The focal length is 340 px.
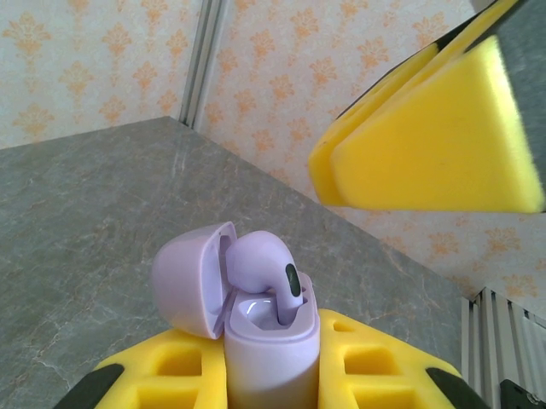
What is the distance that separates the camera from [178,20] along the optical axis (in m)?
0.65

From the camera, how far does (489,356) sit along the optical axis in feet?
1.58

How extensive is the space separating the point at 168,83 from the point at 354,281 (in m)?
0.56

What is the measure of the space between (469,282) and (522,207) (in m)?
0.68

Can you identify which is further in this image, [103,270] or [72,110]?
[72,110]

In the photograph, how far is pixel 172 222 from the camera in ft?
1.59

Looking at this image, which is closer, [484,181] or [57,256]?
[484,181]

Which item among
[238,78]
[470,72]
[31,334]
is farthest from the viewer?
[238,78]

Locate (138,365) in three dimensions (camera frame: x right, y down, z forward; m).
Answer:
(-0.024, 0.030, 0.062)

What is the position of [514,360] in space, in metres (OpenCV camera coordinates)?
(0.362, 0.229, 0.489)

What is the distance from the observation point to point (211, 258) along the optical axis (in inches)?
2.97

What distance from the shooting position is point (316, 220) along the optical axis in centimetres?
62.0

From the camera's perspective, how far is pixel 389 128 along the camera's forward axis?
0.233 feet

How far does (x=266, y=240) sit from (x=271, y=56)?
2.200 ft

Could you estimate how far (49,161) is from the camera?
0.51 meters

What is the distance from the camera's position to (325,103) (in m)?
0.66

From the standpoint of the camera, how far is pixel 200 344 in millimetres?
69

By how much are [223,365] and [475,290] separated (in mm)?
716

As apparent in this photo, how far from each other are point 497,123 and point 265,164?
0.71 m

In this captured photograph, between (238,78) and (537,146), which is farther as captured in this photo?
(238,78)

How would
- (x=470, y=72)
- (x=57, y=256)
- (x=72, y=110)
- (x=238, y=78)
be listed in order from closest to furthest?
(x=470, y=72)
(x=57, y=256)
(x=72, y=110)
(x=238, y=78)

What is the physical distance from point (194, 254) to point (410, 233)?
665 mm

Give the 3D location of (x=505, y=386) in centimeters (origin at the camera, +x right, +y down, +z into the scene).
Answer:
(30.7, 23.5, 43.2)
